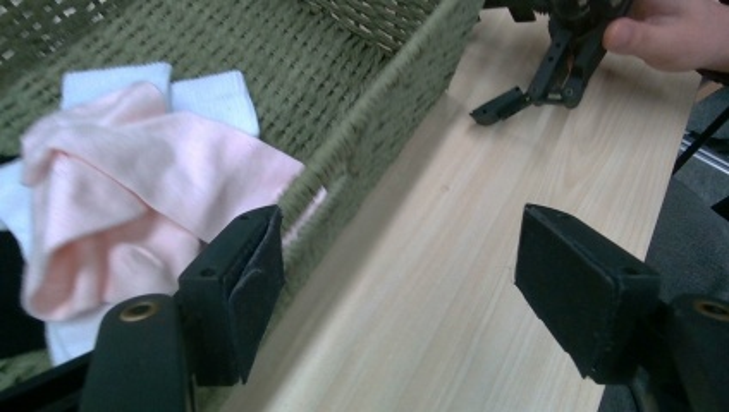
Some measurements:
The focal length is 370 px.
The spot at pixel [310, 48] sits 30 cm from the camera.
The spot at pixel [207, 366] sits 7 cm from the camera.
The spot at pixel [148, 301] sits 7 cm from the camera.
